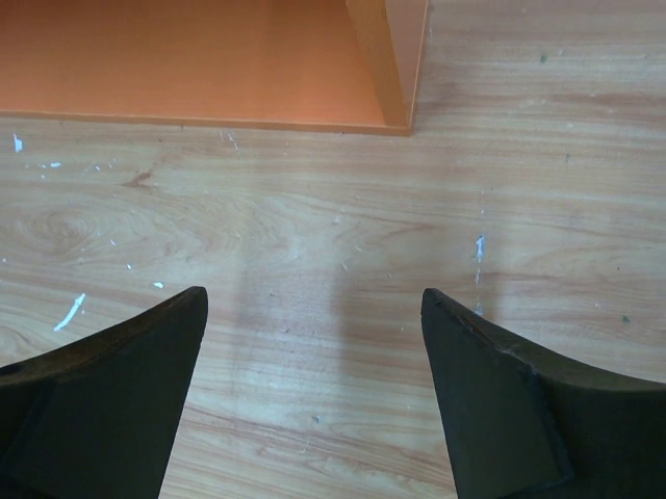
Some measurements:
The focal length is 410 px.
How far away does the spot at (362,390) sit from the point where this was shot in m? ~0.213 m
Which has the larger distance to the camera, the spot at (488,167) or the spot at (514,432)? The spot at (488,167)
How far is the spot at (655,150) from where the picture was taken in m? ~0.189 m
What distance separates the spot at (111,190) from the camera in m? ~0.270 m
What's the depth of the spot at (239,226) in this frame in m? ~0.242 m
Give the depth of the spot at (273,292) relative to the camera. [m] ~0.232 m
